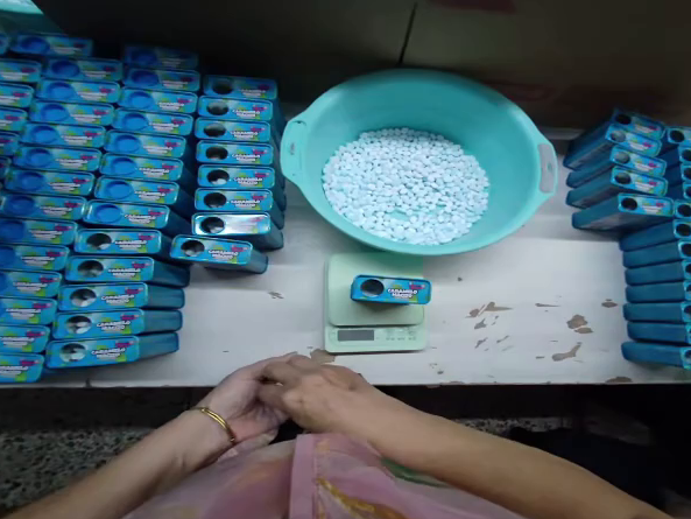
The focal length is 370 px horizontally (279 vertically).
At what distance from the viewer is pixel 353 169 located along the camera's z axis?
1.774ft

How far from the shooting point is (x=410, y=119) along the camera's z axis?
54.9 centimetres

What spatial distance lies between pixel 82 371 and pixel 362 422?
400 mm

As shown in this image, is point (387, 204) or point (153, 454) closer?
point (153, 454)

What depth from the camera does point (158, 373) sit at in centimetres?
50.2

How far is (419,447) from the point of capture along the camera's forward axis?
0.858 ft

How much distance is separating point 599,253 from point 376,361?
413 mm

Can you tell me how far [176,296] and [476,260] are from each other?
0.41m

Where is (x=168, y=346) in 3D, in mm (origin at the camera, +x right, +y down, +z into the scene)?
(-215, 144, 480)

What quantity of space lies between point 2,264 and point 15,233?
4.5 centimetres

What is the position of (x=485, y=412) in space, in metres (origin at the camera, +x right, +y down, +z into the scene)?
(0.486, 0.713, 1.200)

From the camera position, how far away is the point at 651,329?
18.66 inches

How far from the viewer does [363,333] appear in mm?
483

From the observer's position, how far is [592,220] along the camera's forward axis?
1.702 ft

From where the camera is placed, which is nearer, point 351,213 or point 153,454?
point 153,454

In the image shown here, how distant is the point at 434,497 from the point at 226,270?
43.1cm

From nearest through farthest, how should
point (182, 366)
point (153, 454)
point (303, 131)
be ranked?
1. point (153, 454)
2. point (303, 131)
3. point (182, 366)

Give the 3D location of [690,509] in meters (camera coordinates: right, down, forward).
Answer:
(0.580, 0.563, 0.528)

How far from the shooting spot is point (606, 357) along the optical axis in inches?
19.70

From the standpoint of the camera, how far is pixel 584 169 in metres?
0.53

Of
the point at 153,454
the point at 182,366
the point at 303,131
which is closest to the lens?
the point at 153,454

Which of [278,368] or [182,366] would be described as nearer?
[278,368]

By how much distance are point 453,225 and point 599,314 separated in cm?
29.0
